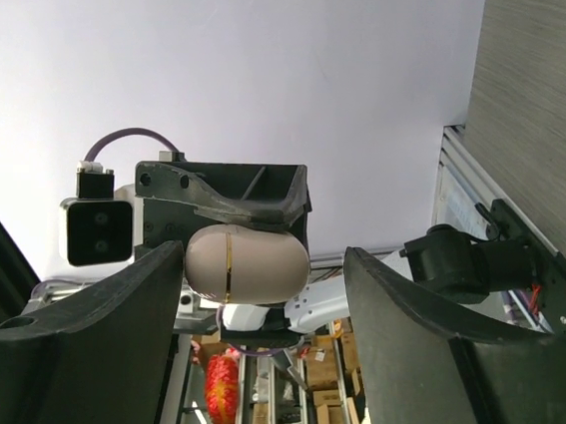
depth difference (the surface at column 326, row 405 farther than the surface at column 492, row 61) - 3044 mm
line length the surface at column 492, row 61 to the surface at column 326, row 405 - 3622 mm
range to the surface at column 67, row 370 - 60 mm
